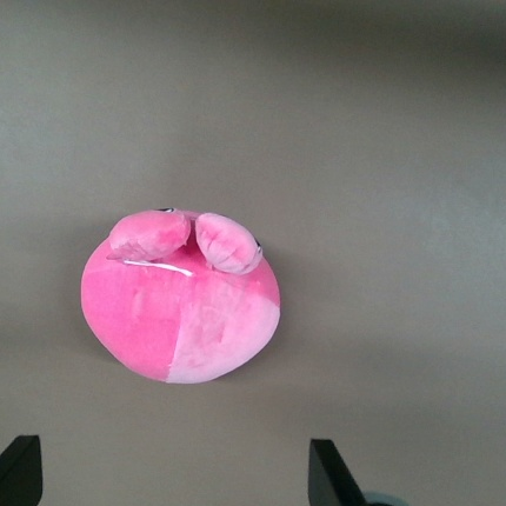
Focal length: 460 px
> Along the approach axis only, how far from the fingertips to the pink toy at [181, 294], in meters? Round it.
0.20
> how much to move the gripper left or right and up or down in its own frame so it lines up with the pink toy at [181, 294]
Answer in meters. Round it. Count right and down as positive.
-0.01, -0.03
